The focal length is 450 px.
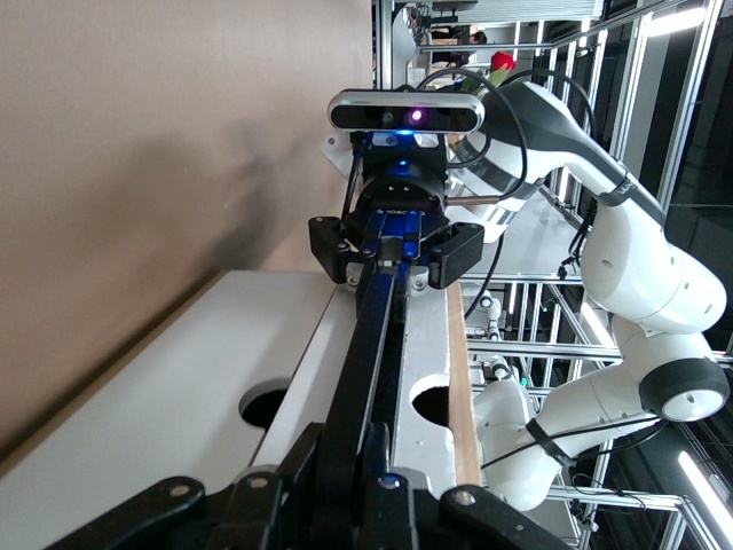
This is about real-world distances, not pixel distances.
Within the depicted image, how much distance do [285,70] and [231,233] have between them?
0.24 metres

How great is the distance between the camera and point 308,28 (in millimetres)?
619

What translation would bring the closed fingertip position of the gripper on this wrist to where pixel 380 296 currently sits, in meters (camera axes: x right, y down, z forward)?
(0.016, -0.054, 0.058)

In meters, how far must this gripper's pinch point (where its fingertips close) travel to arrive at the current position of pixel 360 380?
0.03

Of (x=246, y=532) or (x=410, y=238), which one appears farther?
(x=410, y=238)

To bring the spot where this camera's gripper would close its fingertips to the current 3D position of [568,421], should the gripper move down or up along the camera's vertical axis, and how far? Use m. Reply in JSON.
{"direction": "down", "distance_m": 0.159}

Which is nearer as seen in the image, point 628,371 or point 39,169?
point 39,169

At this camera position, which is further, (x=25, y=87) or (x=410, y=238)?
(x=410, y=238)

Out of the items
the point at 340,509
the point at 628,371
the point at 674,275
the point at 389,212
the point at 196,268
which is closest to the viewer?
the point at 340,509

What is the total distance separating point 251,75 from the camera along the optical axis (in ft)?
1.43

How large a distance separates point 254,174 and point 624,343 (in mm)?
526

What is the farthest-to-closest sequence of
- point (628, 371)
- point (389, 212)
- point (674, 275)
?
point (628, 371) > point (674, 275) > point (389, 212)

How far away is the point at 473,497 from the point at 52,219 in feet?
0.73

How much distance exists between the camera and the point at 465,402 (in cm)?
23.3

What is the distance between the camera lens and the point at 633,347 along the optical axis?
0.57 meters

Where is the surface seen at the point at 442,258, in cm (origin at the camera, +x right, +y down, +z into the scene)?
(4.7, -1.4, 28.9)

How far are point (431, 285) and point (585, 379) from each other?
52.5 cm

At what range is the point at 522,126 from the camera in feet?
1.37

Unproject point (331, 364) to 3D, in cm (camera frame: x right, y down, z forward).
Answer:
(-2.1, 4.6, 24.3)

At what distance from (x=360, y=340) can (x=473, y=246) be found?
153mm

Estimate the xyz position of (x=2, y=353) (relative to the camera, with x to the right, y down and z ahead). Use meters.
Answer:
(-0.158, 0.032, 0.189)

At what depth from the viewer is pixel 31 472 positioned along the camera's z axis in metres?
0.19

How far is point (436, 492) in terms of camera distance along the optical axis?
0.18 metres

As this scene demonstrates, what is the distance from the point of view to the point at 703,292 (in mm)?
495

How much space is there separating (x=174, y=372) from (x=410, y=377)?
0.449 ft

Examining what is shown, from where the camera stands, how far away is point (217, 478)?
196 millimetres

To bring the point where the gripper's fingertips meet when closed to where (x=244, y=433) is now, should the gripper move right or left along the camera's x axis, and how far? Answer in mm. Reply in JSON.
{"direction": "left", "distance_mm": 52}
